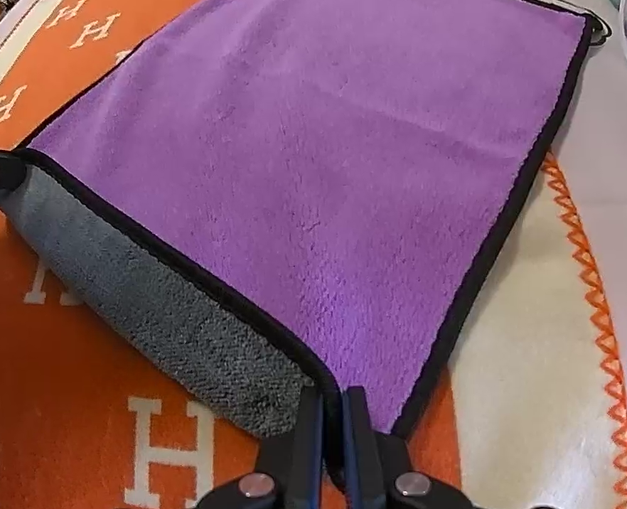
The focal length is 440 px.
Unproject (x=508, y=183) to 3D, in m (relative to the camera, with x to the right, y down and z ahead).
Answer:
(0.088, -0.034, 0.183)

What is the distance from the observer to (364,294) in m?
0.166

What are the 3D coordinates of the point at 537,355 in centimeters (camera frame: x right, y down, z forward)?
(8.7, 3.8, 14.9)

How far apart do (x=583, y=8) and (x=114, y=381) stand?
0.425 m

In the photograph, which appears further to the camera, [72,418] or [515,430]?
[72,418]

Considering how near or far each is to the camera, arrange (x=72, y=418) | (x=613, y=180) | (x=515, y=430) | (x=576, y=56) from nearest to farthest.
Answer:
(x=515, y=430) < (x=72, y=418) < (x=613, y=180) < (x=576, y=56)

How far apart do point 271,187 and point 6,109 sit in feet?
0.990

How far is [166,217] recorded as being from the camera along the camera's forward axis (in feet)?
0.658

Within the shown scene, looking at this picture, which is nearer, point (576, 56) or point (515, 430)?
point (515, 430)

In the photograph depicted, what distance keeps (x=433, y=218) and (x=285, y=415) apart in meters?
0.100

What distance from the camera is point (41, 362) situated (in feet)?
0.583

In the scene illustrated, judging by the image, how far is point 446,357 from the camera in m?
0.151

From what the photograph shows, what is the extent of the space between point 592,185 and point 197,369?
0.202 m

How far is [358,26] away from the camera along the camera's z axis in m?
0.260

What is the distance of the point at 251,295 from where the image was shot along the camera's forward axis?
171 millimetres

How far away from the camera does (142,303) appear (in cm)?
17.2

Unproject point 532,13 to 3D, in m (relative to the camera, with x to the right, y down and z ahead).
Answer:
(0.158, -0.181, 0.255)

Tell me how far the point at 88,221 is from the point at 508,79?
24.1 centimetres

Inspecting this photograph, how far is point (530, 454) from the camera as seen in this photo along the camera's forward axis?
13.1 centimetres

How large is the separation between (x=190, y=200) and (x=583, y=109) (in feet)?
0.743

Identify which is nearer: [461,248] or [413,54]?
[461,248]

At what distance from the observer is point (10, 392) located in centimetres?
17.2

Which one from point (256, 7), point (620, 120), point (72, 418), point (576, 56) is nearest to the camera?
point (72, 418)
